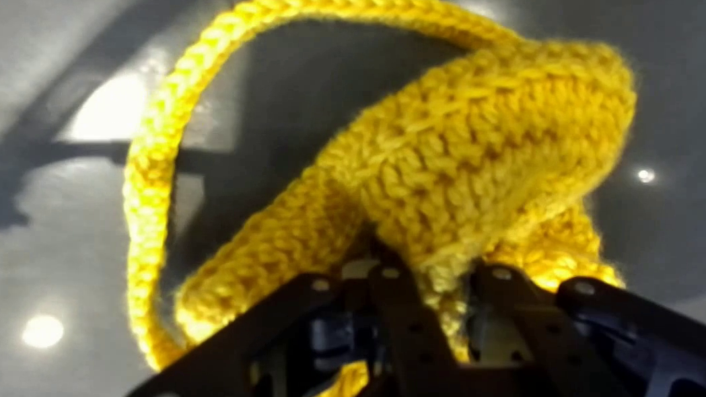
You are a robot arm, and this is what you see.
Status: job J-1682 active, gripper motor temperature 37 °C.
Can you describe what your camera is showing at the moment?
My dark gripper fingers are at the bottom of the view, up against a yellow knitted or crocheted item with a long cord that curves into a loop. It is over a shiny grey surface that shows bright reflections and shadows.

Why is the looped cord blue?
It isn't blue; it's yellow.

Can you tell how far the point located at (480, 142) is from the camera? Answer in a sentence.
The depth is 12.8 cm.

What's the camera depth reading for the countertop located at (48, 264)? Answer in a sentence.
It's about 15.3 cm away.

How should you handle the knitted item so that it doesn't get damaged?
Grip it gently and lift it slowly, so the yarn doesn't snag and the looped cord doesn't catch on anything.

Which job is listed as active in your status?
The active job is J-1682.

